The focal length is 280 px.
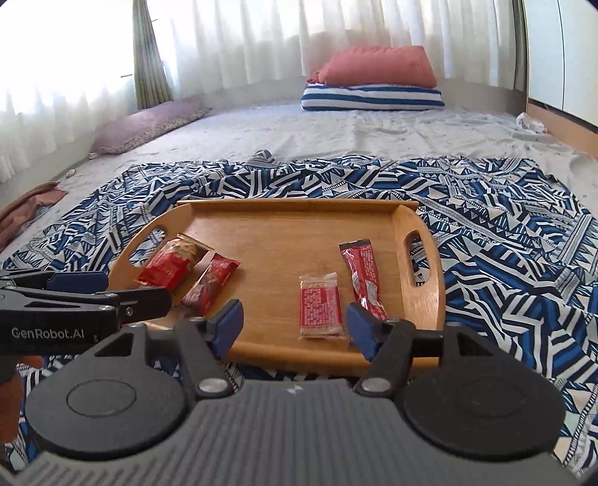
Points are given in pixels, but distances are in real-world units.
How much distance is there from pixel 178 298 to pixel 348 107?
108.2 centimetres

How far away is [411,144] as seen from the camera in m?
0.65

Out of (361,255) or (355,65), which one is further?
(355,65)

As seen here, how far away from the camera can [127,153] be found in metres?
1.05

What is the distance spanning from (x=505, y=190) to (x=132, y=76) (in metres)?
1.94

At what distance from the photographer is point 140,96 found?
4.513ft

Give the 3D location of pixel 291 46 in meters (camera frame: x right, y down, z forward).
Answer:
(-0.028, -1.085, 1.300)

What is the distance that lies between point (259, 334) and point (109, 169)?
3.280 ft

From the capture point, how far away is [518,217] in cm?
33.7

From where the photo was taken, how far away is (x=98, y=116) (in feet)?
3.83

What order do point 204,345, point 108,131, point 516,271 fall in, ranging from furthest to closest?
point 108,131
point 516,271
point 204,345

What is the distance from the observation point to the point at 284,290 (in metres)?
0.28

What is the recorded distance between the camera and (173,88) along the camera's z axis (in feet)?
5.01

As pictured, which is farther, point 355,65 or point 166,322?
point 355,65

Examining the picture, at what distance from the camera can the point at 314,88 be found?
1128mm

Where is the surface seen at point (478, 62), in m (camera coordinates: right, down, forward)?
(1.016, -0.984, 1.067)

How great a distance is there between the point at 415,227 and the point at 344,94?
988 mm

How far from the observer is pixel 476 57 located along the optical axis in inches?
41.52

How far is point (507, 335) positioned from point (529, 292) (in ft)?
0.24

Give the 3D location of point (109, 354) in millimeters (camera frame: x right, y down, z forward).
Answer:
(-56, 35, 65)

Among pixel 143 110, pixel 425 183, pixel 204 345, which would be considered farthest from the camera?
pixel 143 110

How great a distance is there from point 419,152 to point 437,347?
62.4 centimetres

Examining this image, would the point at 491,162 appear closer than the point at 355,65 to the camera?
Yes
